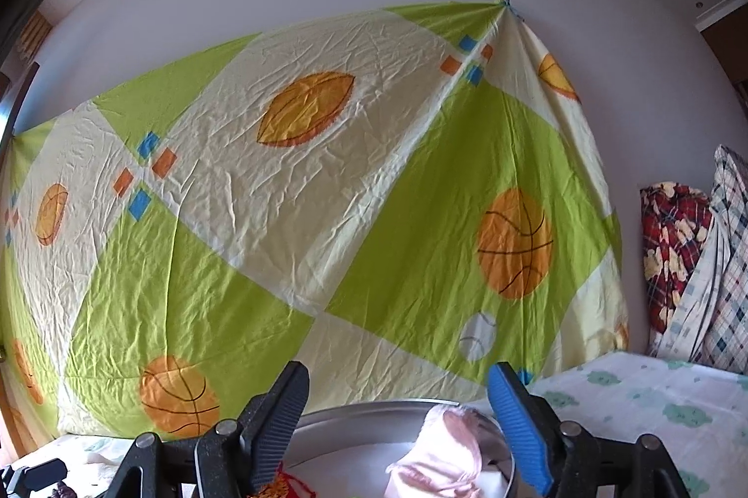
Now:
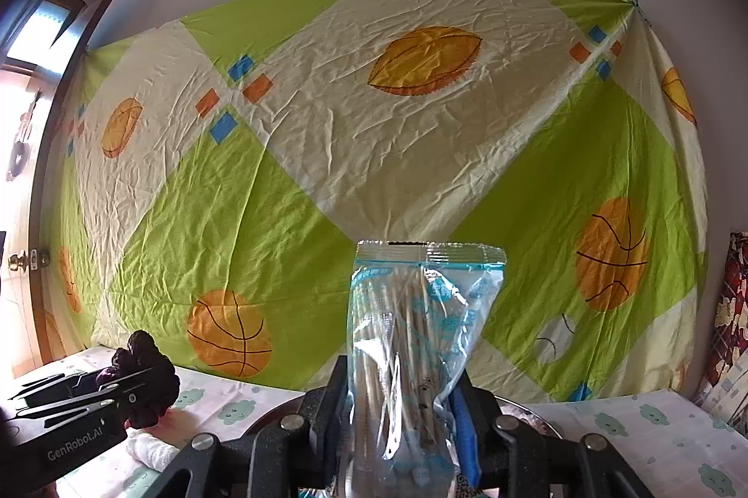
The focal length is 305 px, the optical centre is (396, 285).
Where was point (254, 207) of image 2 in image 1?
[177, 274]
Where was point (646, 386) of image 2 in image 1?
[590, 354]
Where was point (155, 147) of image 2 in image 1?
[83, 231]
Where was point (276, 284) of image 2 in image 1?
[208, 342]
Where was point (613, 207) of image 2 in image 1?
[504, 200]
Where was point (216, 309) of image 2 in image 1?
[162, 376]
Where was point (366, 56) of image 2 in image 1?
[253, 116]
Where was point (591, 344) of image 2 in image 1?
[517, 331]
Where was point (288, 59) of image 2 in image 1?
[187, 130]
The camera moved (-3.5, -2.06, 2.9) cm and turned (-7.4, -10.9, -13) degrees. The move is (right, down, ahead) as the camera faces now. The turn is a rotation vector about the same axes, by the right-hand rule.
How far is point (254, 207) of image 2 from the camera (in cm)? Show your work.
Match in image 1: (177, 274)
Lens distortion: too large to triangulate
Depth ≈ 34.6 cm
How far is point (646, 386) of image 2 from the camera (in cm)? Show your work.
Match in image 1: (590, 354)
Lens distortion: too large to triangulate
Depth ≈ 36.8 cm
